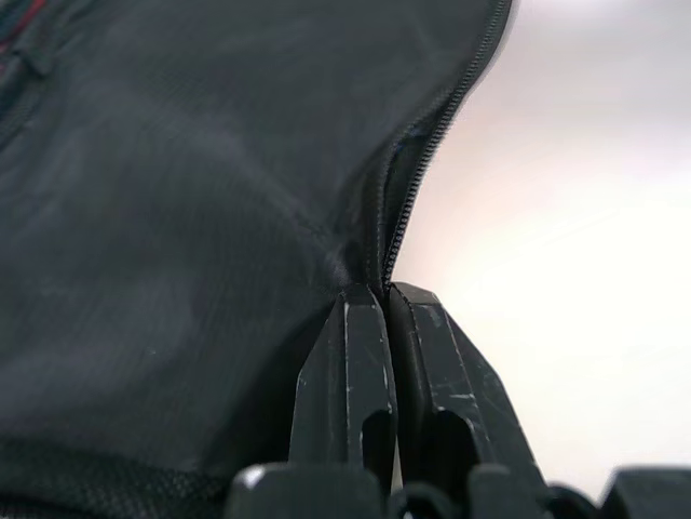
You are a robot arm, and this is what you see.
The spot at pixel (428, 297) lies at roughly 8 centimeters from the camera.
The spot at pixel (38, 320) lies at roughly 10 centimeters from the camera.
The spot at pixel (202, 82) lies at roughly 14 centimeters from the camera.
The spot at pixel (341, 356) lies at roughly 7 centimeters from the camera.
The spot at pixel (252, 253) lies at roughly 11 centimeters from the camera.
